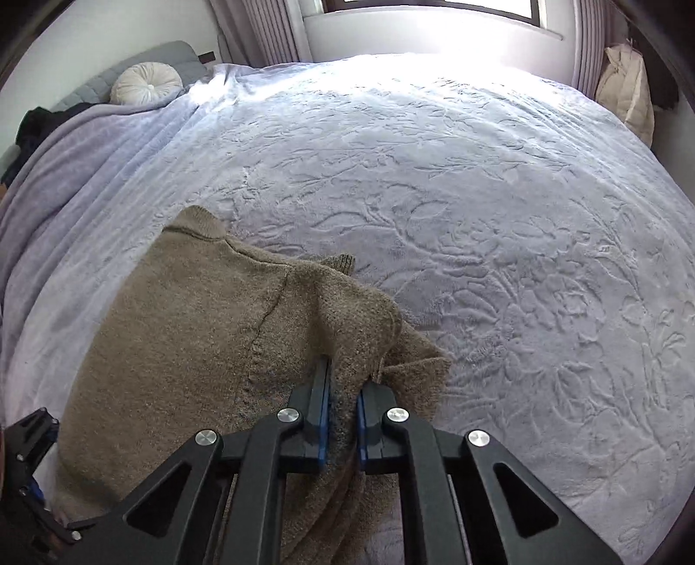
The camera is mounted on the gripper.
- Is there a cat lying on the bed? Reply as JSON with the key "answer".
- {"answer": "no"}
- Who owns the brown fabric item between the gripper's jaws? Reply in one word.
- Unknown
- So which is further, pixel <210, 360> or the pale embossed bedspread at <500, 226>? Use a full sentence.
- Checking pixel <210, 360> against the pale embossed bedspread at <500, 226>, the farther from the camera turns out to be the pale embossed bedspread at <500, 226>.
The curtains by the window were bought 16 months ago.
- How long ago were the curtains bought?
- 16 months ago
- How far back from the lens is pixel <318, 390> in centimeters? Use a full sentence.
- The picture puts pixel <318, 390> at a depth of 9.2 cm.
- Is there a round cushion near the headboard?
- Yes, a round cushion sits by the headboard.
